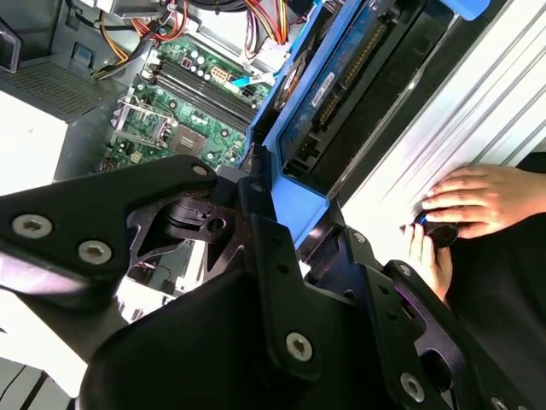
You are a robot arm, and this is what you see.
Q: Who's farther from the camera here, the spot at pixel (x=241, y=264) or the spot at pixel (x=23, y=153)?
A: spot at pixel (x=23, y=153)
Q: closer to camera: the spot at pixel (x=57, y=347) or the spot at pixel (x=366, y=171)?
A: spot at pixel (x=57, y=347)
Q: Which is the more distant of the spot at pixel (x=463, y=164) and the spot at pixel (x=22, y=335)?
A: spot at pixel (x=463, y=164)
